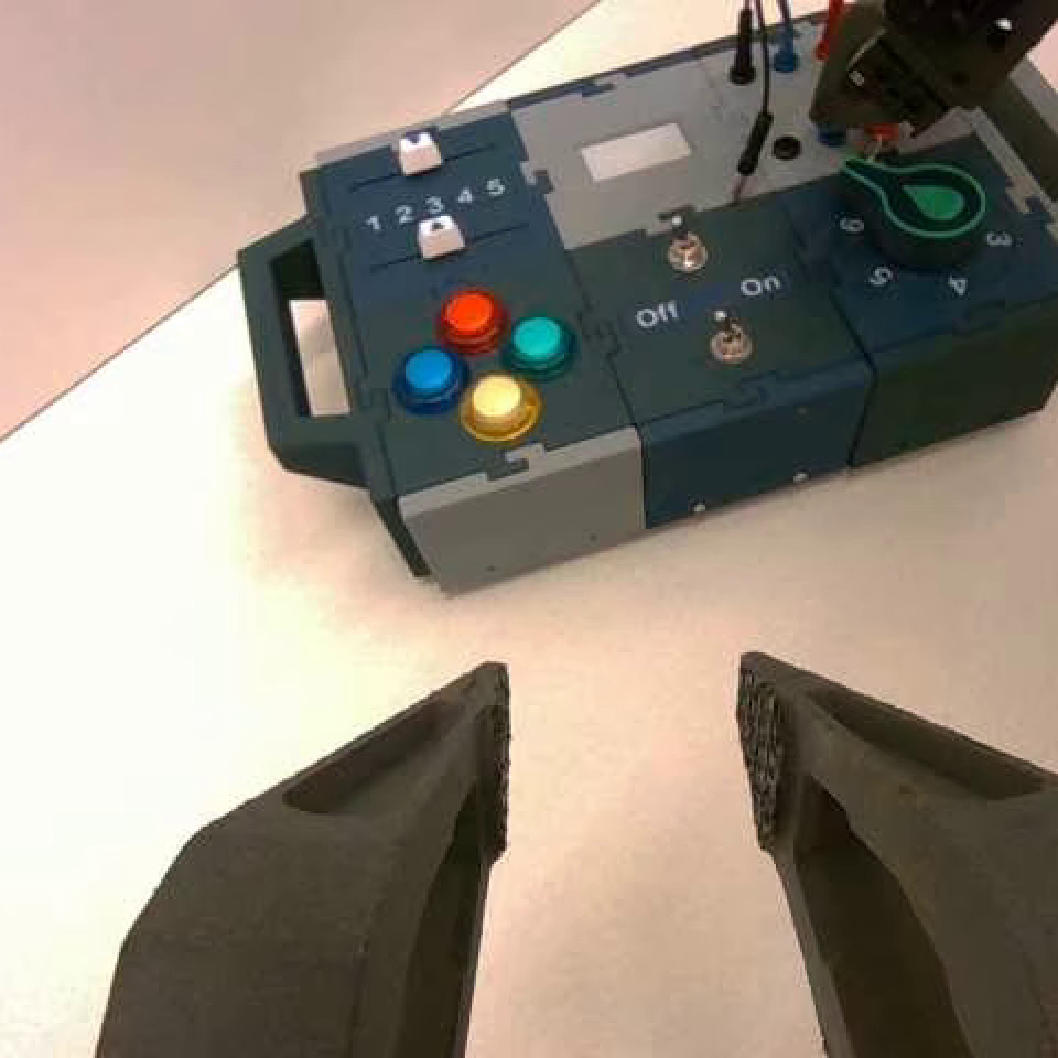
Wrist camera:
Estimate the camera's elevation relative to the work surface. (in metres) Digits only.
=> 0.409
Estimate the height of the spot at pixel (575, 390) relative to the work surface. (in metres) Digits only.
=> 0.086
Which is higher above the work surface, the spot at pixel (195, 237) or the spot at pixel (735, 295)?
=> spot at pixel (735, 295)
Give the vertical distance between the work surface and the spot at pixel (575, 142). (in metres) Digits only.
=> 0.085
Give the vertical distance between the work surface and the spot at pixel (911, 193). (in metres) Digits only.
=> 0.106
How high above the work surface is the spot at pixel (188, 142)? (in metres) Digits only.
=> 0.084
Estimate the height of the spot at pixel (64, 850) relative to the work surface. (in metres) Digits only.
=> 0.000
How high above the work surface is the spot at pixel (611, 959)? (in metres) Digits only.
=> 0.000
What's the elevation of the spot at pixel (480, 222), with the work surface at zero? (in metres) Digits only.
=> 0.085
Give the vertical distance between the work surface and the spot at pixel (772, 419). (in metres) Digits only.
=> 0.074
